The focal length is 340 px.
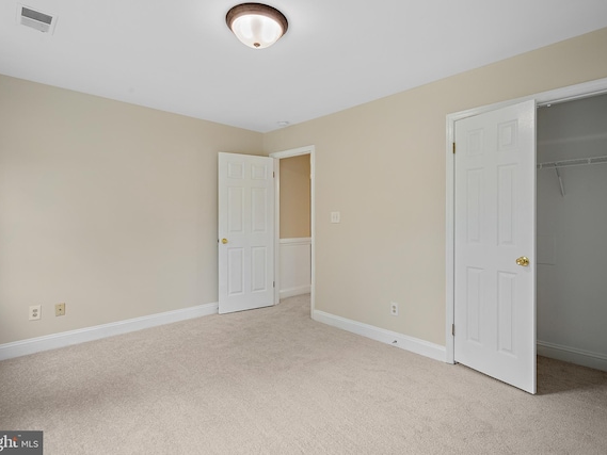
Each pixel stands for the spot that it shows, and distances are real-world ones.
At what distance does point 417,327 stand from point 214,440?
199cm

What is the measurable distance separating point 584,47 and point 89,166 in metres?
4.23

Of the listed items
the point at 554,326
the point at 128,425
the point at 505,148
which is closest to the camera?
the point at 128,425

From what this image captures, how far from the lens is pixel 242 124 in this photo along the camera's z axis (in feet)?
14.6

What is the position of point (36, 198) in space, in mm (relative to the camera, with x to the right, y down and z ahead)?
(-2429, -263, 3120)

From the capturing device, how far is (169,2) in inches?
76.3

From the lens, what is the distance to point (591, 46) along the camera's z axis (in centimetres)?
217

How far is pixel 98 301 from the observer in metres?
3.48

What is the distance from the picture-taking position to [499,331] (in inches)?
97.4

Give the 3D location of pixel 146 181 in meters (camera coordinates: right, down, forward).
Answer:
(-1.76, -0.51, 3.81)

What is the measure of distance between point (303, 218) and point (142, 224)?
2452 millimetres

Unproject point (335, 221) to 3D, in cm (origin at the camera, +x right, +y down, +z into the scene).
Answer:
(37, -7, 388)

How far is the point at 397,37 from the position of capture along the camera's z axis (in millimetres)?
2272

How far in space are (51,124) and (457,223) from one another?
378 centimetres

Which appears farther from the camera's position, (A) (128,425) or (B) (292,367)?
(B) (292,367)

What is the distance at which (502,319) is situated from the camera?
245cm

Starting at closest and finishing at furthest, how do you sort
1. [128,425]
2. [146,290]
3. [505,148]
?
[128,425], [505,148], [146,290]

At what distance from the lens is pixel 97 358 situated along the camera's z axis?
2965mm

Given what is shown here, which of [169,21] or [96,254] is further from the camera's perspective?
[96,254]

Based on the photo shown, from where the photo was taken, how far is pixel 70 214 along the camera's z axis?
3301mm

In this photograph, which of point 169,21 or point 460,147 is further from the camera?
point 460,147

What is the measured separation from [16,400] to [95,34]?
251 cm

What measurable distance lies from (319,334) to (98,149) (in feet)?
9.76
